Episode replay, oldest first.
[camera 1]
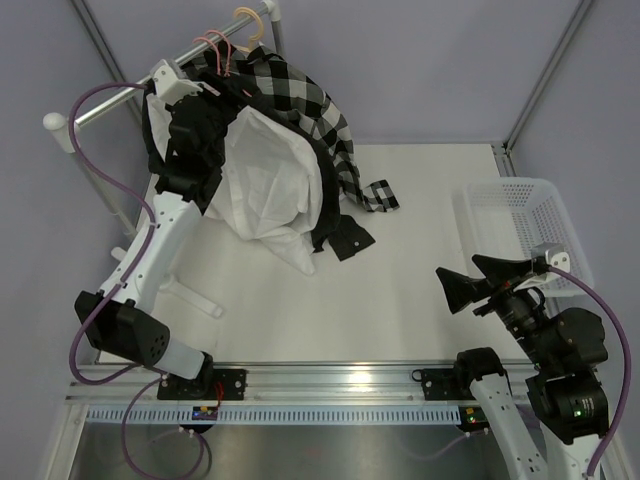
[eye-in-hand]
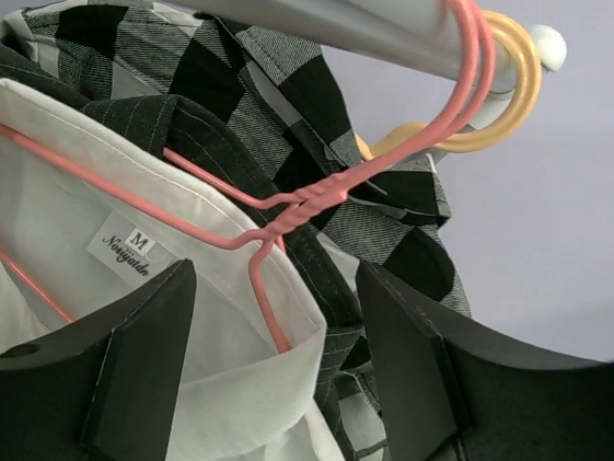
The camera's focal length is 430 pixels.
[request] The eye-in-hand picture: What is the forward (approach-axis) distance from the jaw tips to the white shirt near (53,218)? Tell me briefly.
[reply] Around 1.8 inches forward.
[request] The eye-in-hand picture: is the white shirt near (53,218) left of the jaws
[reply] Yes
